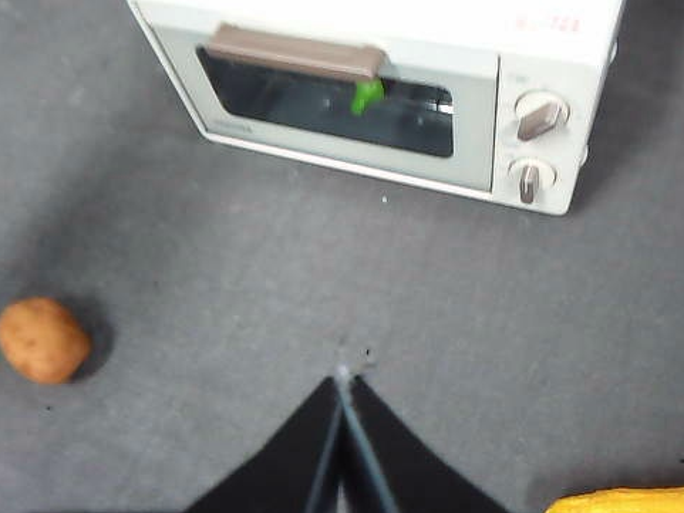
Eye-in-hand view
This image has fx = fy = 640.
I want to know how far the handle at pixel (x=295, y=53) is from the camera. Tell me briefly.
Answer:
Roughly 46.4 centimeters.
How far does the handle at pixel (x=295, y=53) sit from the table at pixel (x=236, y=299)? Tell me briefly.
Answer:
Just about 23.3 centimeters.
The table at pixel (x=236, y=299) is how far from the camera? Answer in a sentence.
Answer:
That's 59.1 centimeters.
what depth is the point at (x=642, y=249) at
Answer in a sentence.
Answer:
It's 55.2 centimeters away.
